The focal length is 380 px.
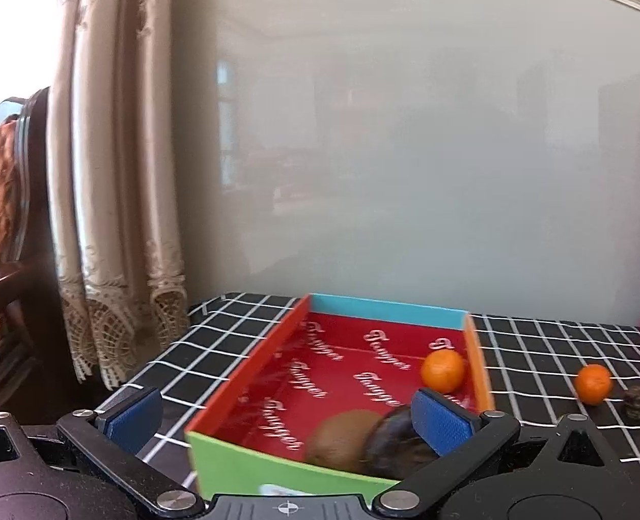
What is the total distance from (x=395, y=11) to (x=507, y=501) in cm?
59.6

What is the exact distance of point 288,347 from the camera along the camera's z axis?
1.125ft

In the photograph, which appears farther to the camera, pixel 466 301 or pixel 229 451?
pixel 466 301

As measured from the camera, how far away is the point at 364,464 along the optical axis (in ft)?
0.586

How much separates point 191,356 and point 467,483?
350 millimetres

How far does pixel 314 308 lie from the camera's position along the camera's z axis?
15.69 inches

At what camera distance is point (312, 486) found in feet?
0.520

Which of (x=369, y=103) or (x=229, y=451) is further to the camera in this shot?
(x=369, y=103)

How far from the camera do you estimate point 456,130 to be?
1.633 ft

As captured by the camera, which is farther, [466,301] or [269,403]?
[466,301]

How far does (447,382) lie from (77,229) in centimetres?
52.2

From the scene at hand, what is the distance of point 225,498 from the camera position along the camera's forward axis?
0.056m

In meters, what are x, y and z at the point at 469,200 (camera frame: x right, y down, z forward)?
(0.215, -0.088, 0.515)

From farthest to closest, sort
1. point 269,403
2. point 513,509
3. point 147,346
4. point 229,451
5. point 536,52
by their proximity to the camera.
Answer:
1. point 147,346
2. point 536,52
3. point 269,403
4. point 229,451
5. point 513,509

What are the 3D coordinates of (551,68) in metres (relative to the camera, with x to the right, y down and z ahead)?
(0.348, -0.292, 0.436)

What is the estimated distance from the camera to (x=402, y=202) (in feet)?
1.768

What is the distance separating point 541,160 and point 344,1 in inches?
14.67

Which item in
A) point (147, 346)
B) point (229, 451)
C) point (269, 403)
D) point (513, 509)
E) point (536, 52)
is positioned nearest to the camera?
point (513, 509)

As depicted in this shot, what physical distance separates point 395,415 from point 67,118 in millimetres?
562

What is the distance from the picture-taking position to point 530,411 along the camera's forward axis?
28.5 cm

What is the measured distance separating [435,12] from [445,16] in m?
0.015

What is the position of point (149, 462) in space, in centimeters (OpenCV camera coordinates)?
(-11.8, 14.0, 21.9)

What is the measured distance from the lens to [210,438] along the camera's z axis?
17.3 cm
